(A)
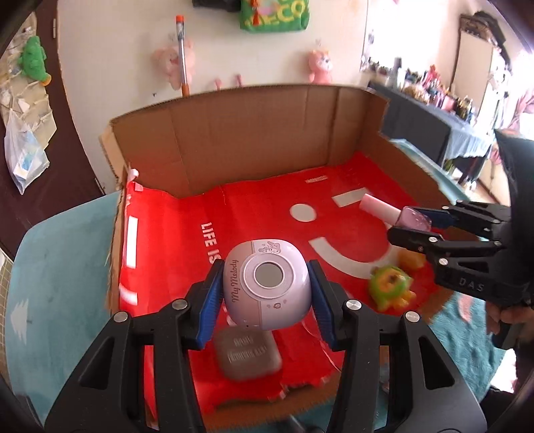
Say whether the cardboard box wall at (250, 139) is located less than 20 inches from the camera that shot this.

Yes.

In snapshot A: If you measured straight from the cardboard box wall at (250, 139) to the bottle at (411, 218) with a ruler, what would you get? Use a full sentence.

distance from the cardboard box wall at (250, 139) to the bottle at (411, 218) is roughly 8.0 inches

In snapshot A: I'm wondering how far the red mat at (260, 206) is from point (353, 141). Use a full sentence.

Between point (353, 141) and the red mat at (260, 206), the distance is 7.6 inches.

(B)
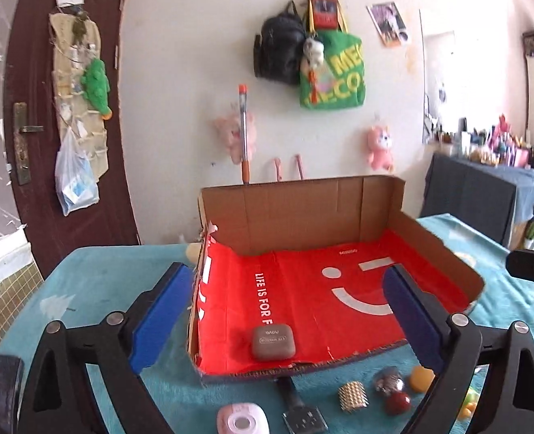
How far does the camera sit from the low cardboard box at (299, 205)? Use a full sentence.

The distance from the camera to the low cardboard box at (299, 205) is 16.9 inches.

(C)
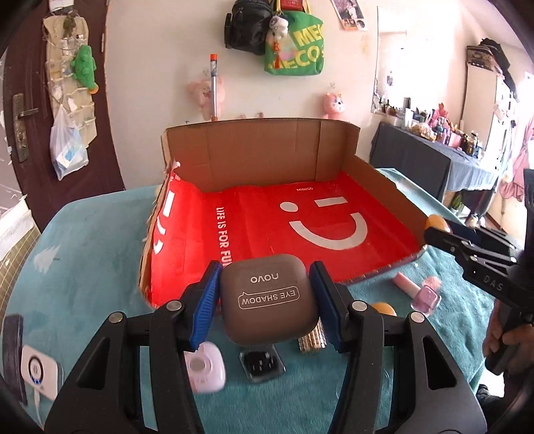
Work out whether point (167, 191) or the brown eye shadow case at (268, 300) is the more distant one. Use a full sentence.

From the camera's viewpoint, the farther of point (167, 191) and the brown eye shadow case at (268, 300) is point (167, 191).

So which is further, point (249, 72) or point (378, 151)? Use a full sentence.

Between point (249, 72) and point (378, 151), the more distant from the lens is point (378, 151).

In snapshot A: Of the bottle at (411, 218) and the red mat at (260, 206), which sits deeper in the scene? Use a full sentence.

Comparing how far the bottle at (411, 218) and the red mat at (260, 206) are from the camera, the farther is the red mat.

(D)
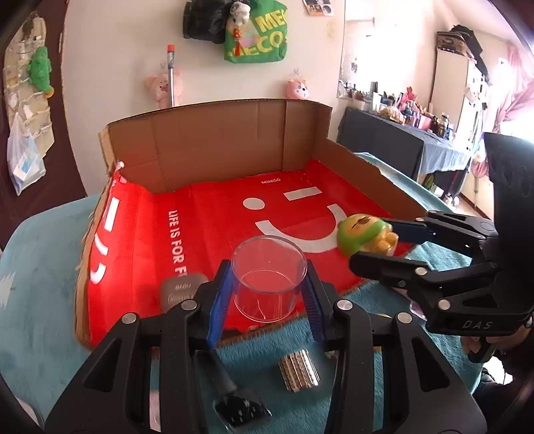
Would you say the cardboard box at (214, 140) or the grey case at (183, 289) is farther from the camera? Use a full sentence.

Between the grey case at (183, 289) and the cardboard box at (214, 140), the one that lies farther from the camera is the cardboard box.

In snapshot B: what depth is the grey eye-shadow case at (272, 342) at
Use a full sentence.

The distance between the lens and the grey eye-shadow case at (272, 342) is 10.1 inches.

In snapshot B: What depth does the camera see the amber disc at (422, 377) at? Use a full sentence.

Along the camera's viewing axis, the amber disc at (422, 377) is 7.3 inches out.

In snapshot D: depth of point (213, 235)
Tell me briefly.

From the lens, point (213, 235) is about 9.5 inches away.

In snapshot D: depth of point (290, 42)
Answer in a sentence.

The distance from the camera to point (290, 42) comes out to 35.0 inches.

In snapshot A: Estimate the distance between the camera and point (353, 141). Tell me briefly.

Looking through the camera, point (353, 141) is about 12.0 inches away.

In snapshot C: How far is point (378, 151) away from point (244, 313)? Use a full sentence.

The vector from point (378, 151) to point (244, 313) has a length of 61.0 inches.

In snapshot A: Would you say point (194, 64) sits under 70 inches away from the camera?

Yes.

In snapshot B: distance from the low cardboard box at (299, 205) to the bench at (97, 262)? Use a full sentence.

The Euclidean distance from the low cardboard box at (299, 205) to the bench at (97, 262) measures 17.0 inches.

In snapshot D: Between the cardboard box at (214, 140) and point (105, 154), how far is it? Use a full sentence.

The 3D distance between point (105, 154) and the cardboard box at (214, 140) comes to 6.5 inches.

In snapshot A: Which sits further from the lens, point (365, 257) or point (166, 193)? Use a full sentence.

Of the two, point (166, 193) and point (365, 257), the farther is point (166, 193).

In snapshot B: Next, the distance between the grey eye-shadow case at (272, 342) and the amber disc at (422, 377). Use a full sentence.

A string stretched from the grey eye-shadow case at (272, 342) to the amber disc at (422, 377) would measure 6.7 inches.

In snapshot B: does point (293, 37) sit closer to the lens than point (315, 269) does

No.

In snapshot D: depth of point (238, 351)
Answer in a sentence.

The distance from the camera to point (238, 351) comes out to 5.6 inches.

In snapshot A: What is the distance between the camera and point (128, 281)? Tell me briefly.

Point (128, 281) appears at a camera distance of 5.6 inches.

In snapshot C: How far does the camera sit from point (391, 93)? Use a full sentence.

The estimated depth of point (391, 93) from the camera is 43.9 inches.

